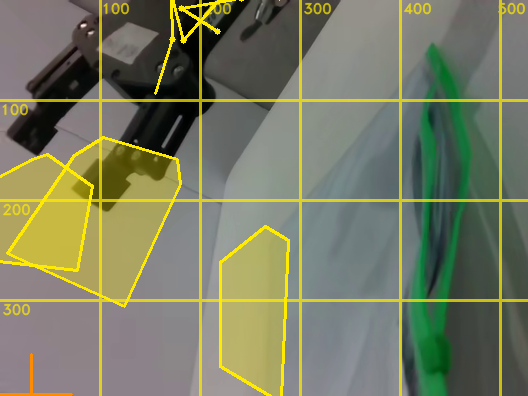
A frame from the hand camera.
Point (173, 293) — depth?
726 mm

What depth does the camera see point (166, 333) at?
683 mm

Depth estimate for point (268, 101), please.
1132 mm

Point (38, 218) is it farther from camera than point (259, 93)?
no

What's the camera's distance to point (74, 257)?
680 mm

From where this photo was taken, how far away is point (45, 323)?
611 mm

